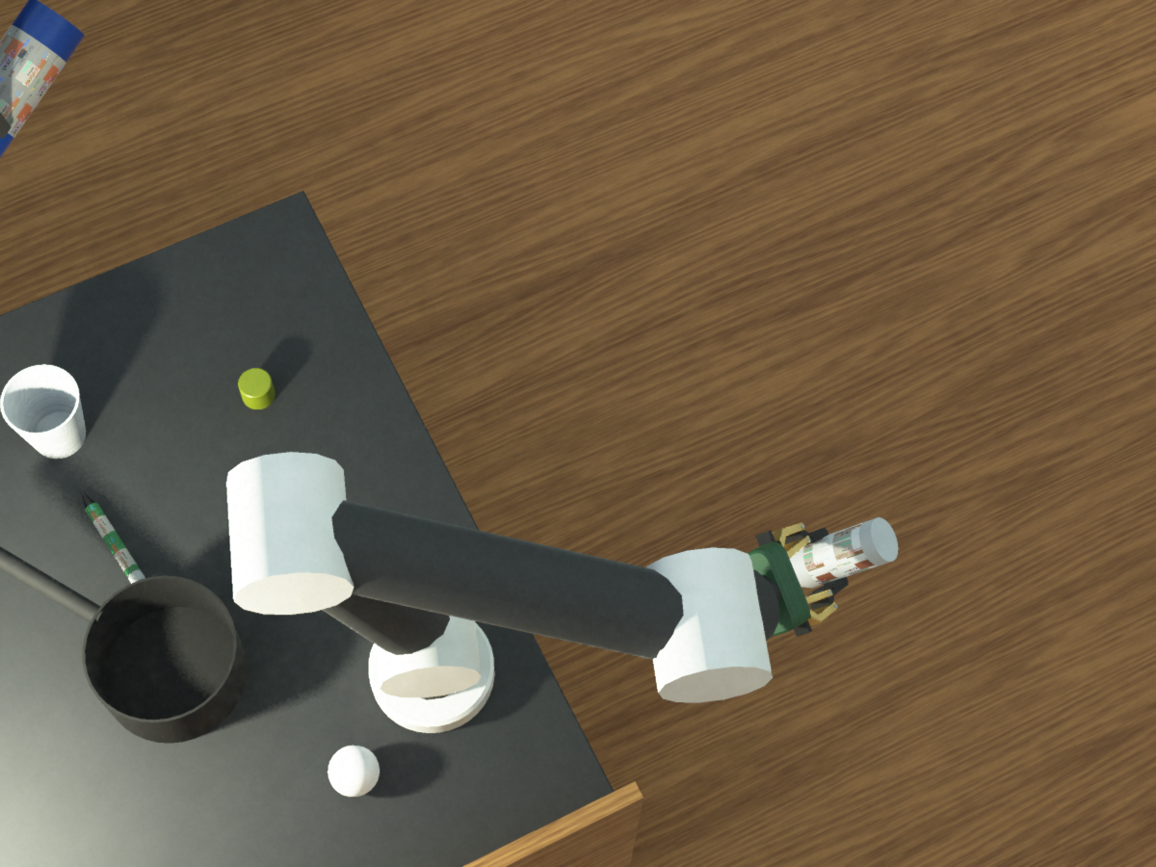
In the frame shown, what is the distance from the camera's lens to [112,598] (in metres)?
2.142

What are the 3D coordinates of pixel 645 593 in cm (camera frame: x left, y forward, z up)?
(-6.3, 178.4, -15.0)

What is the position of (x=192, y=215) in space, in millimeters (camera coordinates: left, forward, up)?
(660, 3272, 373)

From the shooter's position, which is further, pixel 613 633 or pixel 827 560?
pixel 827 560

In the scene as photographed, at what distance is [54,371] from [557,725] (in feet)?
2.376

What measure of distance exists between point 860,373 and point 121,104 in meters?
1.371

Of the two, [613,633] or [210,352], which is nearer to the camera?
[613,633]

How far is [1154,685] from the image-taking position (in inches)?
116.30

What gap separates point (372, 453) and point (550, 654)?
740 mm

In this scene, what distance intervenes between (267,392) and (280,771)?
18.12 inches

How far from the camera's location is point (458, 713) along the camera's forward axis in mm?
2155

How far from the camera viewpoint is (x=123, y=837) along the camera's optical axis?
6.976ft

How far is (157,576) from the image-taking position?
215.3 cm

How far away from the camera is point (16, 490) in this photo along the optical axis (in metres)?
2.295

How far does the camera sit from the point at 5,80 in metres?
2.262

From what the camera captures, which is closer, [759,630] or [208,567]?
[759,630]

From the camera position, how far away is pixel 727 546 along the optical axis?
3.037m
